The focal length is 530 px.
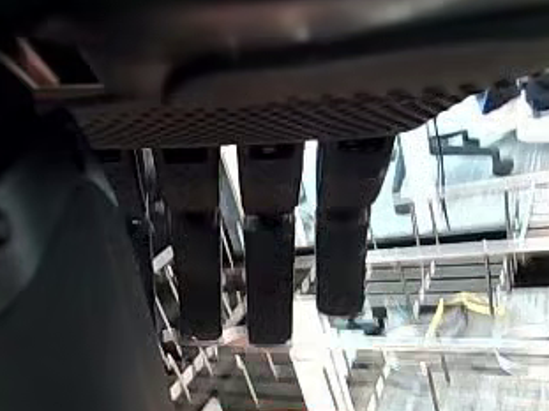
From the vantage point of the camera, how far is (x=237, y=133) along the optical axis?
0.299 feet

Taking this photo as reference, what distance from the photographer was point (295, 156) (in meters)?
0.132

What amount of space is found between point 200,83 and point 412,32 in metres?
0.022

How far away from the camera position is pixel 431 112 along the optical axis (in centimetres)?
8.2

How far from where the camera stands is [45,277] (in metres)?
0.050

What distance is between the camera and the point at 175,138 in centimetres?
8.4

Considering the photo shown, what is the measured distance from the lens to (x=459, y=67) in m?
0.064

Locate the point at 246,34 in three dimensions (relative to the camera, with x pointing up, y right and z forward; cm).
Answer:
(1.6, -0.3, 5.5)

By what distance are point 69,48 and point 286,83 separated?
0.023 meters

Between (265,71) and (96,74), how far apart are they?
0.059 ft

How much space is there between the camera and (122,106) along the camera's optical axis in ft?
0.224

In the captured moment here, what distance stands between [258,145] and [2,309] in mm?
77

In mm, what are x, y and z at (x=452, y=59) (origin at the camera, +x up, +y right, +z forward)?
(15, 18, 61)

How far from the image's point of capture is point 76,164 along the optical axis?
0.192 feet

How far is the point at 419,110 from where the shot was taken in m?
0.080

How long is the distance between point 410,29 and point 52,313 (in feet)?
0.146

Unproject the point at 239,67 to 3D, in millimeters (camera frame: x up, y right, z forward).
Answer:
(14, -4, 59)

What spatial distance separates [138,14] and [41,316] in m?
0.030
